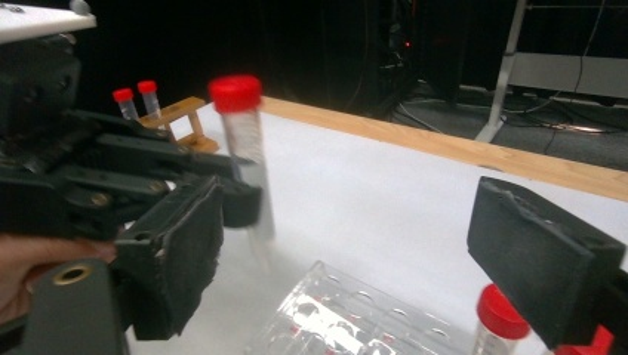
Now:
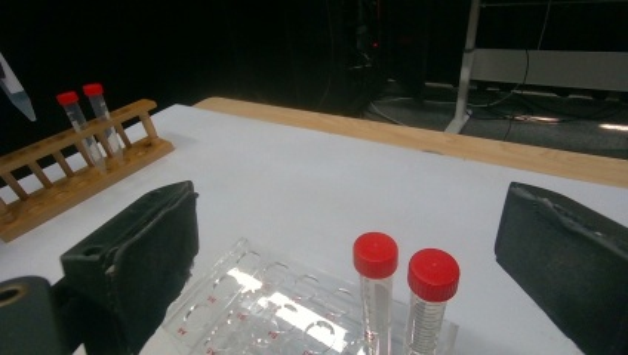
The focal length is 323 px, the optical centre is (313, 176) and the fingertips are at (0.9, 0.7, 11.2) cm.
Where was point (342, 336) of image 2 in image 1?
out of view
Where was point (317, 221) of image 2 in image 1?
[376, 237]
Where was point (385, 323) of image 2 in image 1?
out of view
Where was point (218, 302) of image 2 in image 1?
[299, 332]
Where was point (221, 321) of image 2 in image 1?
out of view
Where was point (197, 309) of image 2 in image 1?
[279, 340]
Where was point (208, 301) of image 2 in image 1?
[290, 330]
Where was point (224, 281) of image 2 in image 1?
[303, 308]
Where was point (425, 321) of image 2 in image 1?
out of view
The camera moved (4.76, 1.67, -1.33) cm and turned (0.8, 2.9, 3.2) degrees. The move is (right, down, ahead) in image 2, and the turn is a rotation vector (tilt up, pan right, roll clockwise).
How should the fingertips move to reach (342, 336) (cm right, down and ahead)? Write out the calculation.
Same point in image 1: out of view, so can't triangulate
Depth by eye ~ 17.3 cm
Right of the camera = (x - centre x) * depth / focal length = (342 - 313) * 17.3 / 323 = 1.6 cm
Down from the camera = (y - centre y) * depth / focal length = (336 - 176) * 17.3 / 323 = 8.6 cm
From the fingertips = (right, down, depth) - fingertips = (1.6, 8.6, 17.3) - (0.9, 0.7, 11.2) = (0.7, 7.9, 6.1) cm
Between the fingers? no
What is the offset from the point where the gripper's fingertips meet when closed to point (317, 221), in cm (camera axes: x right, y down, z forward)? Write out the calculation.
Same point in image 1: (376, 237)
Lens distortion: small
With the camera's turn undone = (376, 237) rotated by (-0.8, -2.9, -3.2) degrees = (363, 238)
Shift in x = 363 - 317 = 46 px
Pixels from centre = 363 - 313 = 50 px
Depth = (focal length * move right - pixels from centre * move ahead) / shift = (323 * 4.76 - 50 * (-1.33)) / 46 = (1537.48 - (-66.5)) / 46 = 1603.98 / 46 = 34.9 cm
Right of the camera = (x - centre x) * depth / focal length = (317 - 313) * 34.9 / 323 = 0.4 cm
Down from the camera = (y - centre y) * depth / focal length = (221 - 176) * 34.9 / 323 = 4.9 cm
From the fingertips = (right, down, depth) - fingertips = (0.4, 4.9, 34.9) - (0.9, 0.7, 11.2) = (-0.5, 4.2, 23.7) cm
Between the fingers? no
